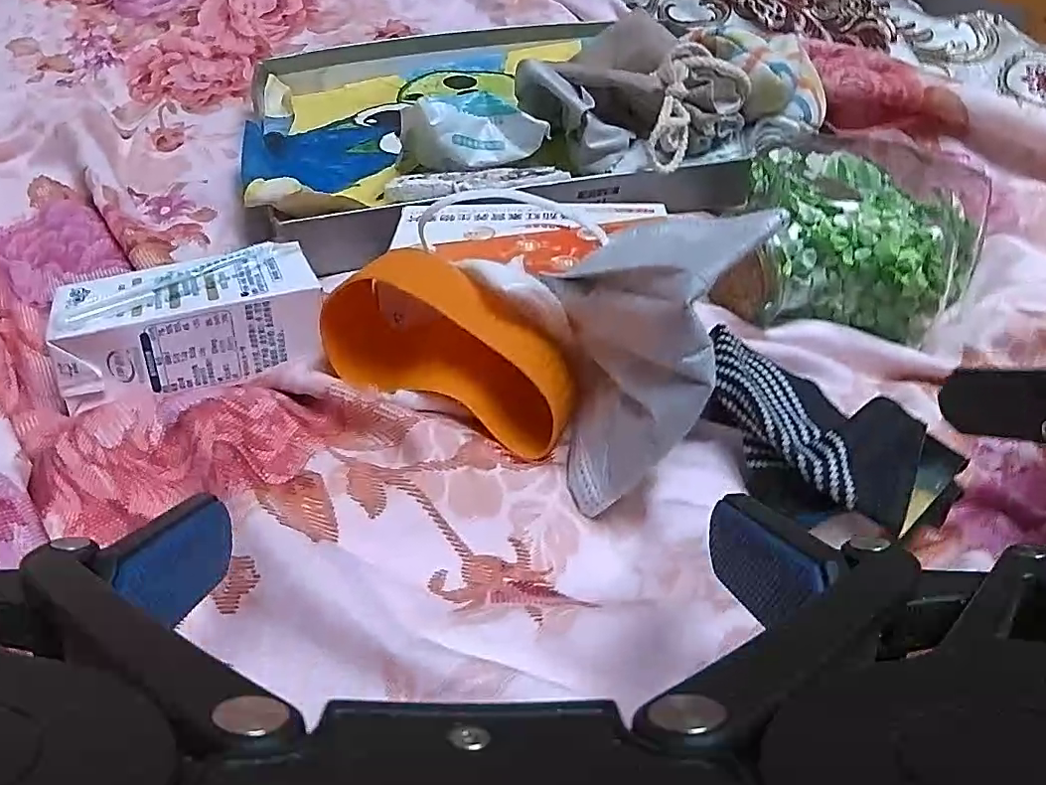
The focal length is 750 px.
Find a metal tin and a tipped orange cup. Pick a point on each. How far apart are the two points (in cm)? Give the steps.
Metal tin: pixel (423, 46), depth: about 56.8 cm
Tipped orange cup: pixel (453, 354), depth: about 25.7 cm
Offset across the image: about 23.6 cm
Depth offset = 56.8 - 25.7 = 31.1 cm
Straight-line distance = sqrt(offset across the image^2 + depth offset^2) = sqrt(23.6^2 + 31.1^2) = 39.0 cm
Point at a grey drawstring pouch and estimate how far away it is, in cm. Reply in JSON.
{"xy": [662, 85], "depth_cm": 39.8}
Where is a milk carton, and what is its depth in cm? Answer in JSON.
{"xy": [185, 324], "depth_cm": 27.0}
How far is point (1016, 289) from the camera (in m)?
0.319
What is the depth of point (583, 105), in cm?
40.8
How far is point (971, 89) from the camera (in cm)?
40.9
